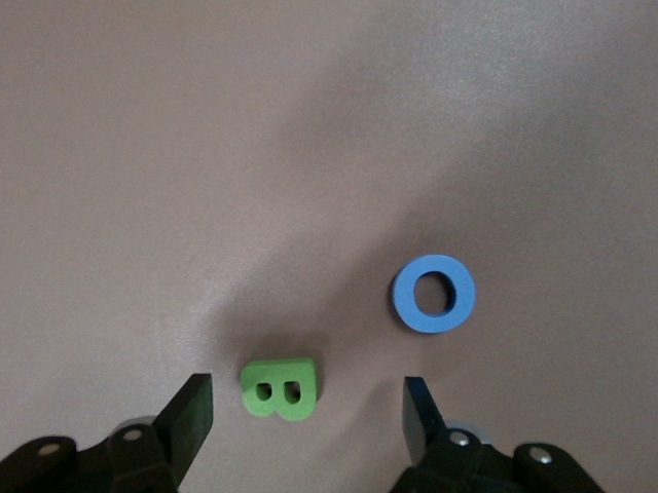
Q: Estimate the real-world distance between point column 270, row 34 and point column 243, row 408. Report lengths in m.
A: 0.161 m
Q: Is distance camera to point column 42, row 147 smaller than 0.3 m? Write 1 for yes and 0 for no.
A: 1
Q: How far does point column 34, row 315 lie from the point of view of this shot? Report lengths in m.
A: 0.176 m
